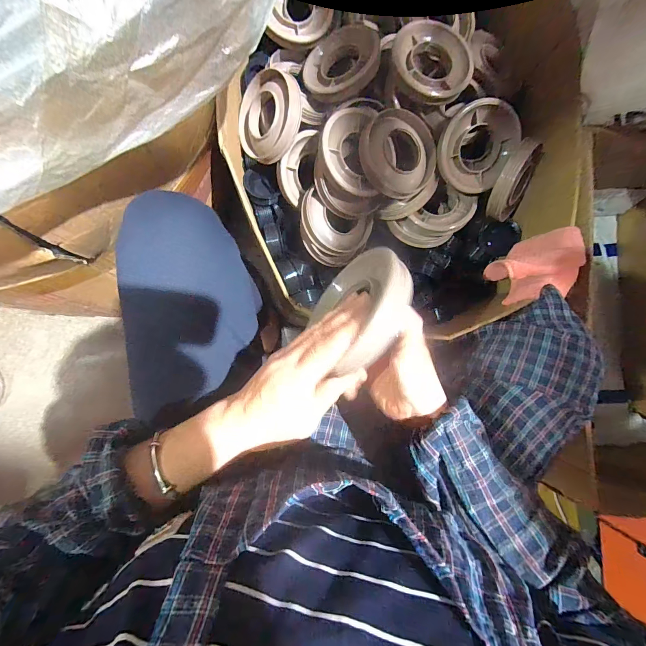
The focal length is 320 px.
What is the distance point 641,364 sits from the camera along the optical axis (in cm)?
80.4

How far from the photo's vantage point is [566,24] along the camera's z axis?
50.2 cm

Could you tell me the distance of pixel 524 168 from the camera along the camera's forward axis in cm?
50.3

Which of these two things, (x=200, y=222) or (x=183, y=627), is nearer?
(x=183, y=627)

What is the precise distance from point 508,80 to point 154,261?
2.303 feet

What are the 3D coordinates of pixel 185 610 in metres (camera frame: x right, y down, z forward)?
(-0.067, 0.140, 0.156)

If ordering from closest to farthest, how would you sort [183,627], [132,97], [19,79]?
[183,627] → [19,79] → [132,97]

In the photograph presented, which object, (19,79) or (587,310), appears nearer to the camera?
(19,79)

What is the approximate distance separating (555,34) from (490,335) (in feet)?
1.678

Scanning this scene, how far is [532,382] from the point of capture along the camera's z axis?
375mm

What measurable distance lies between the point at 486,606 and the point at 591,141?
0.593m

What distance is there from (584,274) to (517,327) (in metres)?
0.157

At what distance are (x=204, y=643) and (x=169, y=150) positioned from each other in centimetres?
44.2

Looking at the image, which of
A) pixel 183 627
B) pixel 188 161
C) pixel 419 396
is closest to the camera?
pixel 183 627

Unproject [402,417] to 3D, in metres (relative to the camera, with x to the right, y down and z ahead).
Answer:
(0.076, 0.091, 0.310)

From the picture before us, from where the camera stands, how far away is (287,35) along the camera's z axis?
0.521 metres

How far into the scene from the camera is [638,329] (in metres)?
0.816

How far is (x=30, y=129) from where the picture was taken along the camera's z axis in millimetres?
193

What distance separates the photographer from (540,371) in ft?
1.237

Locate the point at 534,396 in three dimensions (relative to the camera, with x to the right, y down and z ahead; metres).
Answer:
(0.243, 0.085, 0.368)

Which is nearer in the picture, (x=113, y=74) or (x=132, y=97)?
(x=113, y=74)

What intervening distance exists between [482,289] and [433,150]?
26.4cm

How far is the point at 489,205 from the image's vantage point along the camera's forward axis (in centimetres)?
52.9
